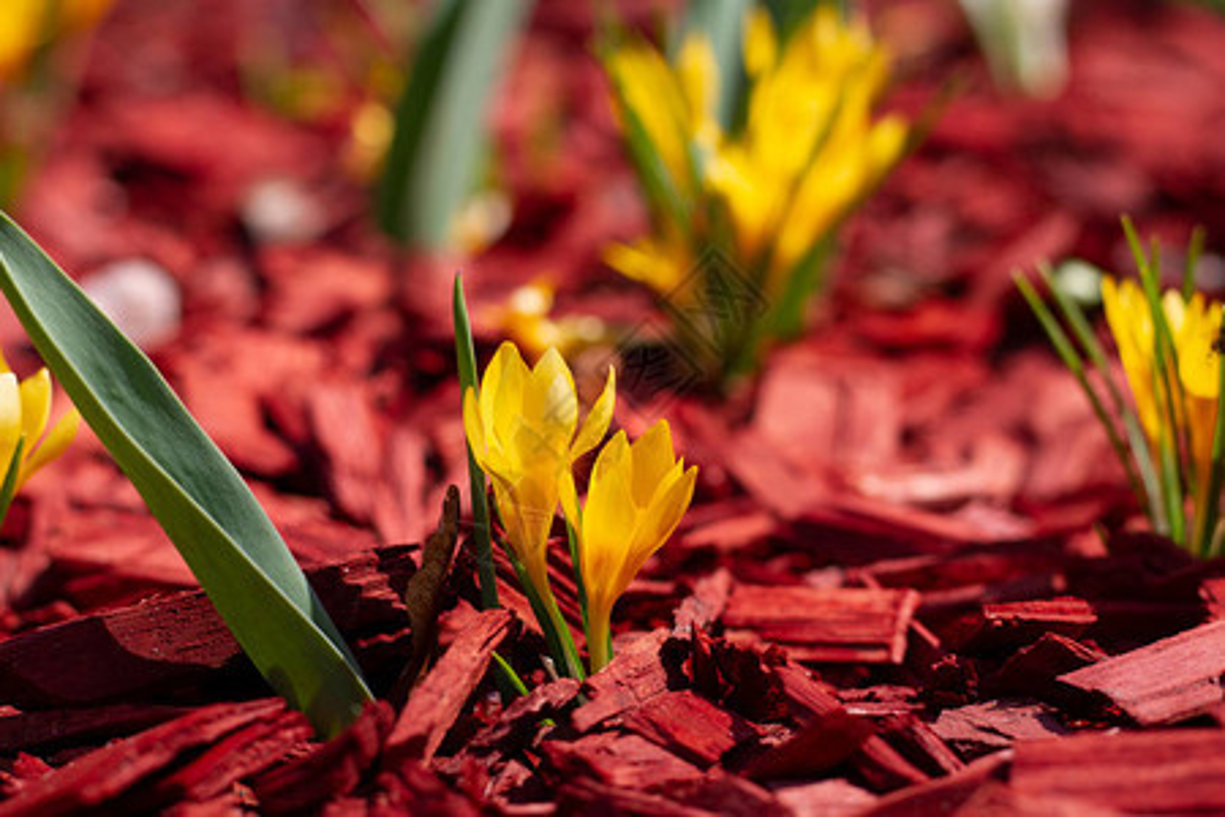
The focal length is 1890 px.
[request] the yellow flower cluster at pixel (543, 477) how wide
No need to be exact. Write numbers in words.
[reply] Five centimetres.
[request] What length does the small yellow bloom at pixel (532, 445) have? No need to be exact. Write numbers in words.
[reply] Five centimetres.
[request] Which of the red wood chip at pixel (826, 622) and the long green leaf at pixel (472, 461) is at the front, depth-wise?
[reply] The long green leaf.
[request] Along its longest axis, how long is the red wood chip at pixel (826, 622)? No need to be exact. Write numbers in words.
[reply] Four centimetres.
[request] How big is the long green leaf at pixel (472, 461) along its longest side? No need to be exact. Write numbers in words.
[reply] Seven centimetres.
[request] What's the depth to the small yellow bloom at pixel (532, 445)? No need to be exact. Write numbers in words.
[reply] Thirty-seven centimetres.
